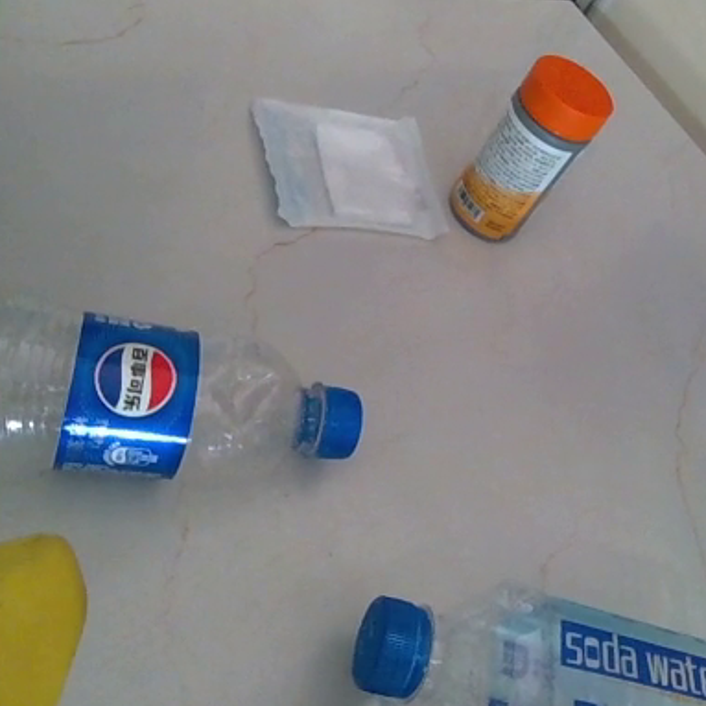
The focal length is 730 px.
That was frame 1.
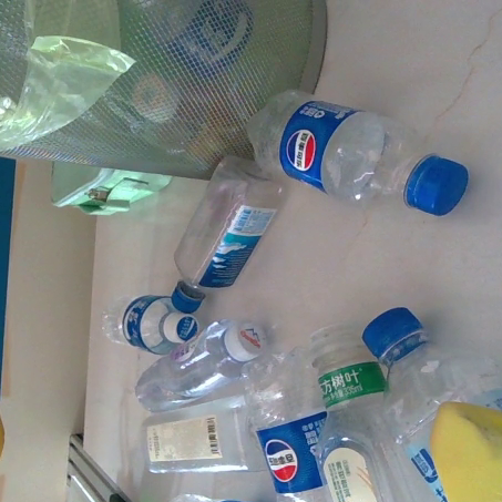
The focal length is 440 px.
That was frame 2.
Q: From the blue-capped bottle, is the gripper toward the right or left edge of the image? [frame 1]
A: Right.
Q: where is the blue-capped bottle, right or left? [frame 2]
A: Right.
